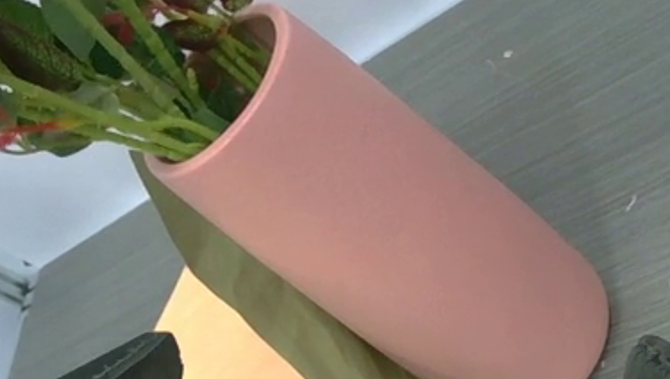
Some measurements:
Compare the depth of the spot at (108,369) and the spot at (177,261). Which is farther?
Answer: spot at (177,261)
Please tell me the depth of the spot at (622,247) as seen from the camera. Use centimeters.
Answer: 47.8
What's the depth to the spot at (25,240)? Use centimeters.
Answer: 106.0
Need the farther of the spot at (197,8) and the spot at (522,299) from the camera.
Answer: spot at (522,299)
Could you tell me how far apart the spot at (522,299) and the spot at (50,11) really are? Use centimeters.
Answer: 25.1
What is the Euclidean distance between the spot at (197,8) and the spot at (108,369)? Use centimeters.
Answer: 23.5
